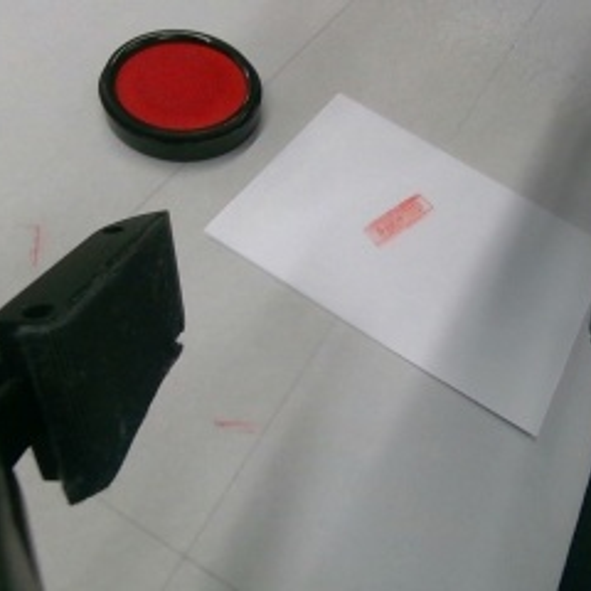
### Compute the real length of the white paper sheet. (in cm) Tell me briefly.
I make the white paper sheet about 14.9 centimetres.

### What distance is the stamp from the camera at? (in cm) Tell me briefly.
23.7 centimetres or so.

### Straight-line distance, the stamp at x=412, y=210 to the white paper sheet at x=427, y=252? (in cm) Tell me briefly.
Around 2.2 centimetres, point to point.

